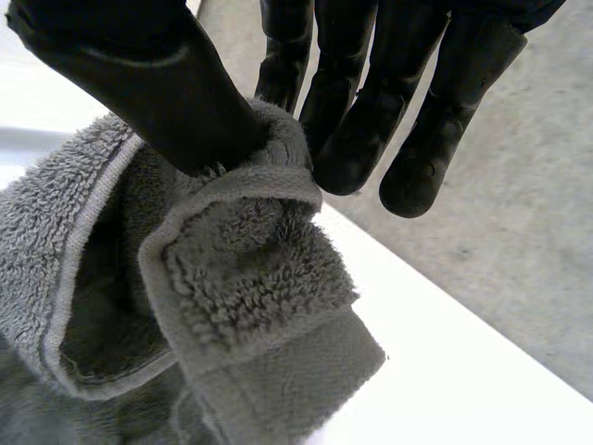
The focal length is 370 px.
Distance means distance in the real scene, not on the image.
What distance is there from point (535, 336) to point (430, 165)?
23.07 inches

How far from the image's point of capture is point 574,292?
525 millimetres

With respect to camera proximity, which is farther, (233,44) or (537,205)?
(233,44)

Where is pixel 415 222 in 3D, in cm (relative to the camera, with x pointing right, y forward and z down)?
(21.5, 64.2, 0.6)

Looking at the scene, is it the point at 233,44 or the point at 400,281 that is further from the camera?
the point at 233,44

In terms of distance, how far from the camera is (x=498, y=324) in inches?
23.03

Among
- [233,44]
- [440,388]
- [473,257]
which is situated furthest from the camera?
[233,44]

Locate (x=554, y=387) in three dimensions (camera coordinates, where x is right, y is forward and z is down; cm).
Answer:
(37.7, 52.2, 24.2)

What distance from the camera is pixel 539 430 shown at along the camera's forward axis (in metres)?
0.438

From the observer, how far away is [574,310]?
52.7 centimetres

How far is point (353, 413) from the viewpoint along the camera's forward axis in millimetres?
370

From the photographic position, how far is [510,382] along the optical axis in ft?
1.611

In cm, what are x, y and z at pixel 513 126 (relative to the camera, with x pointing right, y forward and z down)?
(32.8, 53.9, -13.8)

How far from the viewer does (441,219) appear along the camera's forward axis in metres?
0.617

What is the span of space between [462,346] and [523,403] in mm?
94

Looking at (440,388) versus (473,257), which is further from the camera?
(473,257)

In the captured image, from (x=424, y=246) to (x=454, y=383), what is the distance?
0.247m

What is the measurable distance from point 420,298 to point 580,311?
0.222m

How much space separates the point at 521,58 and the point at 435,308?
39.0 centimetres

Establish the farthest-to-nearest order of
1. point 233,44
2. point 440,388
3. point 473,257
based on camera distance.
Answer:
point 233,44 > point 473,257 > point 440,388

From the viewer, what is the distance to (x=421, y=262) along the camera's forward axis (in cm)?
64.6

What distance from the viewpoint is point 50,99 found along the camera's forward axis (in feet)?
2.016

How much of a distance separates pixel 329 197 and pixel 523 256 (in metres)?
0.347
